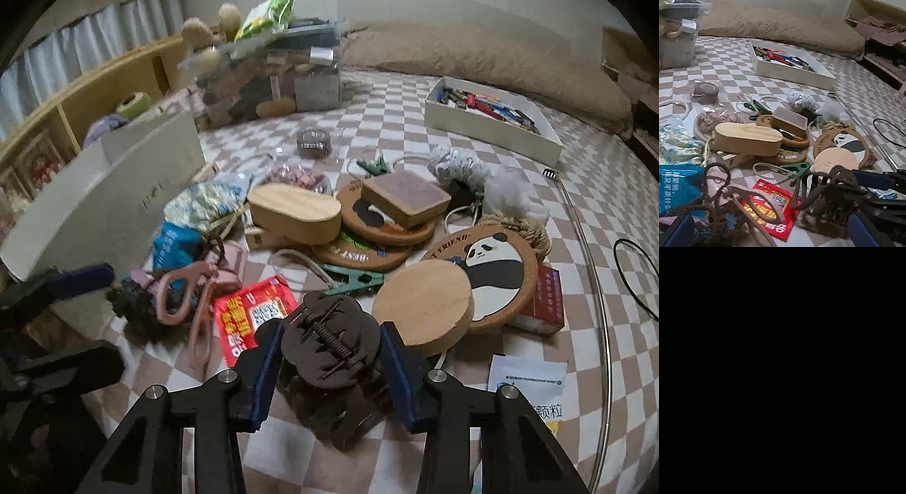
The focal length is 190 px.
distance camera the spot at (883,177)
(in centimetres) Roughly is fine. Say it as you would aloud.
Eighteen centimetres.
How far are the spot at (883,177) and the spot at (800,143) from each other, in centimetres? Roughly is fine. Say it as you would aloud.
Fourteen centimetres.
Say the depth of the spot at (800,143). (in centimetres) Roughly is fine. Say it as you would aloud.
Twenty-eight centimetres.
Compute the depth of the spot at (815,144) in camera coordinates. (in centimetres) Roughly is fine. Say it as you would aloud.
Thirty-two centimetres.
